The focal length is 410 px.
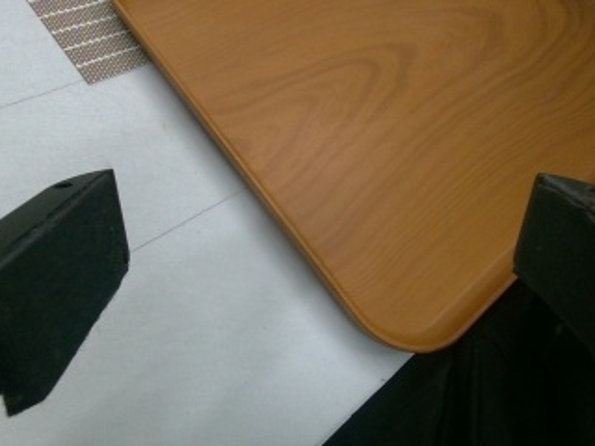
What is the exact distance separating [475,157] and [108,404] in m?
0.22

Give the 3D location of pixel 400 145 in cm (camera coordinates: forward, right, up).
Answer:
(22.4, 5.7, 4.3)

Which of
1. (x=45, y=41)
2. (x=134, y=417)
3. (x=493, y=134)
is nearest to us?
(x=134, y=417)

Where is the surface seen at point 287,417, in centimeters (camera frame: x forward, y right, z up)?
(15.5, -0.4, -7.5)

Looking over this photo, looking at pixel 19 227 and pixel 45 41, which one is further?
pixel 45 41

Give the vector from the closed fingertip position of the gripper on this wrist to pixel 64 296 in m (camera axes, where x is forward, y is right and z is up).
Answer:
(-0.039, -0.044, -0.017)

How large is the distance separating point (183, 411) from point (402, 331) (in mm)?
96

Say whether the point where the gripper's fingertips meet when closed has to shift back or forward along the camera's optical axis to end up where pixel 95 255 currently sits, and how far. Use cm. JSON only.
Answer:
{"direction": "back", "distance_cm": 3.0}

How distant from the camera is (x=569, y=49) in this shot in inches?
12.12

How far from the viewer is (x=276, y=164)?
0.20 metres

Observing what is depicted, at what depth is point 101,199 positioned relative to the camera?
0.260 feet

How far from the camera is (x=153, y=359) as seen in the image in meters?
0.15

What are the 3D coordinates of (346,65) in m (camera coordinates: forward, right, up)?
(0.241, 0.029, 0.094)

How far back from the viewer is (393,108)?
23.5 cm

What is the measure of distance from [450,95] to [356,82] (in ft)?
0.21

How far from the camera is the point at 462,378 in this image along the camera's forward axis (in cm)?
17.6

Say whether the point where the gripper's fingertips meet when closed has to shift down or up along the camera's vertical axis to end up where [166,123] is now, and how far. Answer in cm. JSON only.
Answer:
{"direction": "up", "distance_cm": 4.5}

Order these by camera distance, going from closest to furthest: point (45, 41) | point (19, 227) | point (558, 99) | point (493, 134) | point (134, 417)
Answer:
point (19, 227)
point (134, 417)
point (45, 41)
point (493, 134)
point (558, 99)

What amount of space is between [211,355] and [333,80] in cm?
16.3

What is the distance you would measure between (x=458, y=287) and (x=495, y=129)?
11.4 cm

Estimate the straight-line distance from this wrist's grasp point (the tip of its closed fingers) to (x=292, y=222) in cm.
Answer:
8.1

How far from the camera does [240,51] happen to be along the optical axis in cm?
22.6

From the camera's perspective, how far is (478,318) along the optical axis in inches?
7.43

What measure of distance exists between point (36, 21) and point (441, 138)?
0.23m

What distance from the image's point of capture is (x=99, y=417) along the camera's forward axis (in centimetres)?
14.0

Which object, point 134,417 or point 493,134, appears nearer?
point 134,417

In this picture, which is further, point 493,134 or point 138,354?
point 493,134
